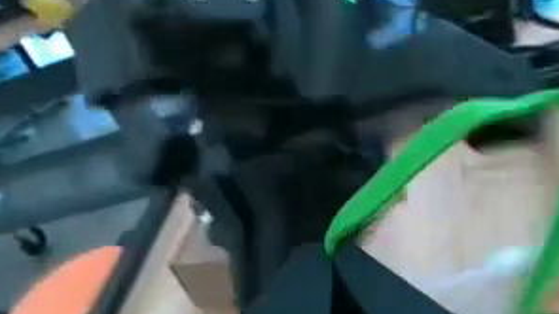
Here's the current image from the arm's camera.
Which is nearer to us in this shot, pixel (x=131, y=292) or pixel (x=313, y=252)? Tell me briefly.
Pixel (x=131, y=292) and pixel (x=313, y=252) differ in depth, and the closer of them is pixel (x=313, y=252).

Estimate the camera's range to pixel (x=389, y=87). Use centimeters. Tell me briefly.
Pixel (x=389, y=87) has a depth from the camera of 15.7 centimetres.

Estimate how far from the lens pixel (x=270, y=0) is. Use centimeters. Tell me briefly.
In this image, the depth of pixel (x=270, y=0) is roughly 20.1 centimetres.

How far is pixel (x=16, y=277) from where the picture was taken in centimeters? Tell me briefly.
Measured from the camera, pixel (x=16, y=277) is 244.9 centimetres away.

Could you tell me how far apart pixel (x=389, y=87) and pixel (x=135, y=288) really are in centimeters? Tell me briefly.
The actual distance between pixel (x=389, y=87) and pixel (x=135, y=288) is close to 48.4 centimetres.

Does pixel (x=351, y=0) or pixel (x=135, y=288) sit farther from the camera? Tell me briefly.
Between pixel (x=351, y=0) and pixel (x=135, y=288), the object deeper in the scene is pixel (x=135, y=288).

How much distance lies between pixel (x=270, y=0) and pixel (x=351, y=0), point to point in centimeters? Tell me briefly.
Measured point to point, pixel (x=270, y=0) and pixel (x=351, y=0) are 3.4 centimetres apart.

